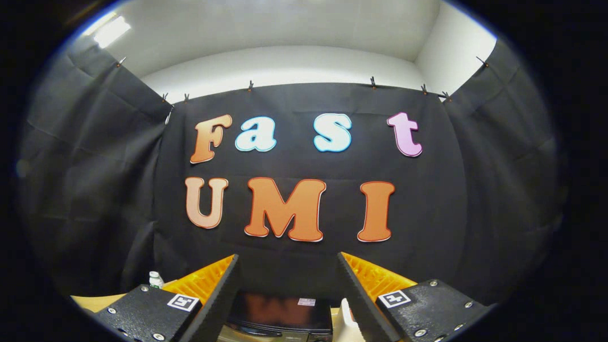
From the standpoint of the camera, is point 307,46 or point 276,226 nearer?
point 276,226

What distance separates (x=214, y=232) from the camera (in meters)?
0.754

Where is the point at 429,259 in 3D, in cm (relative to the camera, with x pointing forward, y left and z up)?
(59.5, -57.5, -43.1)

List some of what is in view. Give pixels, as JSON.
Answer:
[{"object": "toaster oven", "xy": [280, 325]}]

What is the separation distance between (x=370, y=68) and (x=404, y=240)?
181.0 centimetres

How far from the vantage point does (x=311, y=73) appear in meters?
1.516

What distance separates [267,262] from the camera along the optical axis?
2.222ft

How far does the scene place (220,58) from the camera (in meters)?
1.710

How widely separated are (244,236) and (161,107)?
4.055 feet

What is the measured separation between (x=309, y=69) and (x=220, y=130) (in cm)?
115.7

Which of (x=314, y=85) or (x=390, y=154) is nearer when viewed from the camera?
(x=390, y=154)

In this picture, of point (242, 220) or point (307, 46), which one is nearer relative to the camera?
point (242, 220)

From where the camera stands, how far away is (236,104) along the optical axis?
1.013m

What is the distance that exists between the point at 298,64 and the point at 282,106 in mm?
1017

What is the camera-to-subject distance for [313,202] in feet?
2.441

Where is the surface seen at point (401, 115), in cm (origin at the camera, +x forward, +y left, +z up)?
(85.4, -52.4, 33.8)

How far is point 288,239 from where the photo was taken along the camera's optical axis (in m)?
0.705

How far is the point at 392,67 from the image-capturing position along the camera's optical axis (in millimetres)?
1573
